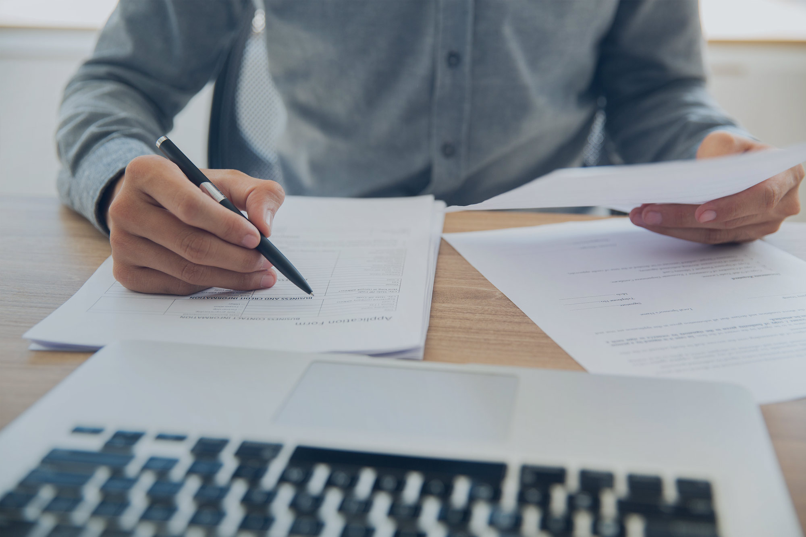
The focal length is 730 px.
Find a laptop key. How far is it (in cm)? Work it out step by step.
Pixel: (399, 463)
Edge pixels: (292, 454), (505, 471)
Size in pixels = √((505 - 292)² + (471 - 454)²) = 214 px
Physical size ≈ 8.3 cm
Distance from the camera = focal length × physical size / size in pixels = 730 × 8.3 / 214 = 28.3 cm
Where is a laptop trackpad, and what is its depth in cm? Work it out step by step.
Pixel: (402, 401)
Edge pixels: (288, 396), (511, 405)
Size in pixels = √((511 - 288)² + (405 - 396)²) = 223 px
Physical size ≈ 9.8 cm
Distance from the camera = focal length × physical size / size in pixels = 730 × 9.8 / 223 = 32.1 cm
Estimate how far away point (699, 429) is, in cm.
30.4
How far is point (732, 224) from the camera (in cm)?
48.9
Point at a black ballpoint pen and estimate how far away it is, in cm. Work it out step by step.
Pixel: (225, 202)
Edge pixels: (159, 139), (312, 294)
Size in pixels = √((312 - 159)² + (294 - 139)²) = 218 px
Physical size ≈ 13.1 cm
Distance from the camera = focal length × physical size / size in pixels = 730 × 13.1 / 218 = 43.9 cm
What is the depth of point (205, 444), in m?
0.29
